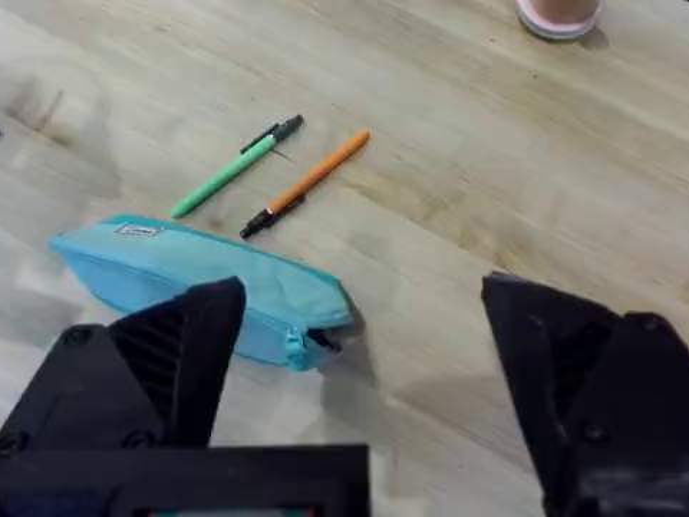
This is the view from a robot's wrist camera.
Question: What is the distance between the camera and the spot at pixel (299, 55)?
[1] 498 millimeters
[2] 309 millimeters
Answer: 1

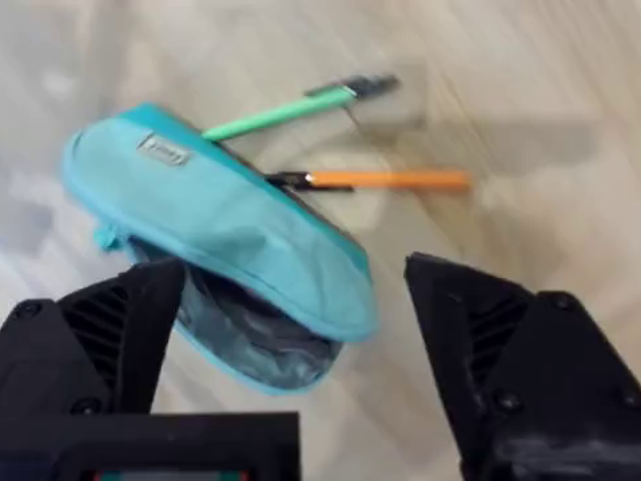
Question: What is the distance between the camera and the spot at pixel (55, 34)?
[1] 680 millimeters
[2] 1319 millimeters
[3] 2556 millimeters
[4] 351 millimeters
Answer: 4

